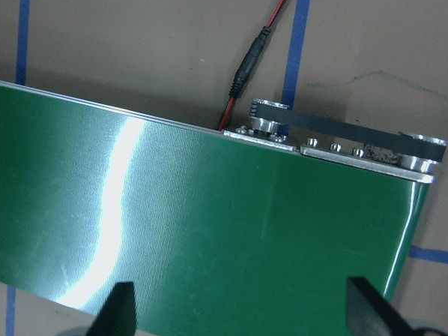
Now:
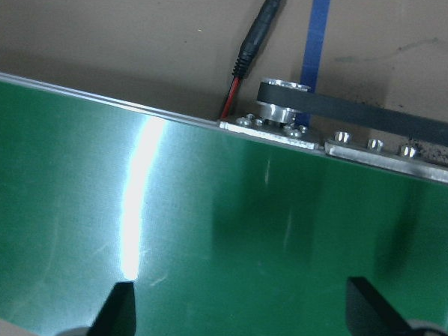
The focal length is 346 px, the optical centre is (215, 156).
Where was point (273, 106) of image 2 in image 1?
[261, 119]
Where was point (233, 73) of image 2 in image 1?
[229, 94]
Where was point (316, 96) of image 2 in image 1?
[294, 112]
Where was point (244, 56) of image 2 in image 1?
[238, 81]
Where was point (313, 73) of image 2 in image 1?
[291, 95]
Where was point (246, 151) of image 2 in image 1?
[243, 152]
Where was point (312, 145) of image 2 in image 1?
[291, 148]
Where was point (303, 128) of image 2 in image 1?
[284, 136]
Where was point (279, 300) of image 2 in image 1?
[267, 265]
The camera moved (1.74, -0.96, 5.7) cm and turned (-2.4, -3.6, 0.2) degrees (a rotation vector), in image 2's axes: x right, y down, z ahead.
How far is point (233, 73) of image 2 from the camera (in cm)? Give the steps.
Match in image 1: (229, 94)
Lens distortion: small
Without the rotation = (229, 94) rotated by (2.4, 3.6, -0.2) degrees = (251, 79)
Disparity in x = 251 - 233 = 18 px
Pixels from centre = 251 - 215 = 36 px
Depth = (focal length * move right - pixels from centre * move ahead) / disparity = (346 * 1.74 - 36 * 5.7) / 18 = (602.04 - 205.2) / 18 = 396.84 / 18 = 22.0 cm
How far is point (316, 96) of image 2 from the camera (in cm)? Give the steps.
Match in image 1: (294, 112)
Lens distortion: small
Without the rotation = (294, 112) rotated by (2.4, 3.6, -0.2) degrees = (318, 96)
Disparity in x = 318 - 316 = 2 px, too small to triangulate
Depth: about 17.0 cm
